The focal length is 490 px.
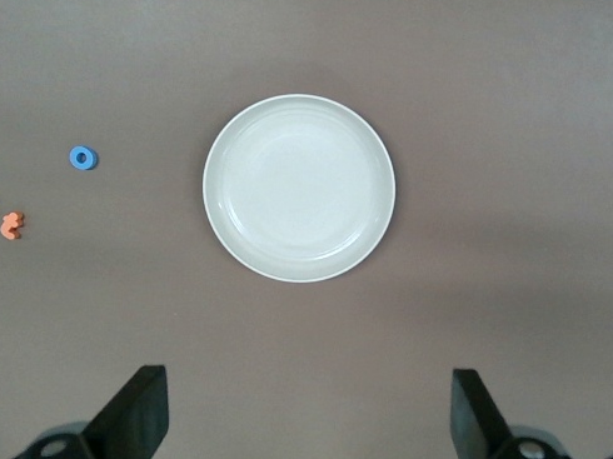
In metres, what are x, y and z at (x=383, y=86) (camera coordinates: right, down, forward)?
(0.080, -0.148, 0.492)

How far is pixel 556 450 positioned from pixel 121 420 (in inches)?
4.04

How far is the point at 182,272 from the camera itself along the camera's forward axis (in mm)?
563

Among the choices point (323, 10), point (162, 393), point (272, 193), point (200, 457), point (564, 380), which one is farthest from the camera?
point (200, 457)

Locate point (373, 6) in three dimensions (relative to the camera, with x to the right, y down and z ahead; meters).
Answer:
(0.067, -0.225, 0.473)

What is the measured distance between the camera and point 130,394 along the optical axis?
0.444 feet

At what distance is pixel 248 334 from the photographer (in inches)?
22.71

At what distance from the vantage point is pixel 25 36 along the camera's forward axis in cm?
50.8

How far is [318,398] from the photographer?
23.28 inches

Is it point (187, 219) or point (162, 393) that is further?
point (187, 219)

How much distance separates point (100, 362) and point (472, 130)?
0.50 metres

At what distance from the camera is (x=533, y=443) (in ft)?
0.35

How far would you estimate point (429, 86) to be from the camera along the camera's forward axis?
19.23 inches

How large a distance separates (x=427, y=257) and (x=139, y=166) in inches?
12.99

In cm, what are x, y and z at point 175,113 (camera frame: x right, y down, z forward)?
(-13.7, -12.3, 51.6)

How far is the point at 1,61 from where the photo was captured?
51.6 centimetres

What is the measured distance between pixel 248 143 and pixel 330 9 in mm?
160

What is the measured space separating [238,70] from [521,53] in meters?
0.29

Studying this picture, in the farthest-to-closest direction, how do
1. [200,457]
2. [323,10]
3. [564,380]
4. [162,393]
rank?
[200,457], [564,380], [323,10], [162,393]

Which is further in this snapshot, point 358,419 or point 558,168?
point 358,419

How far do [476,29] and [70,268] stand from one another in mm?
514

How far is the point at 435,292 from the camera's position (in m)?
0.55

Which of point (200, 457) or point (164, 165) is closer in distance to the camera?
point (164, 165)
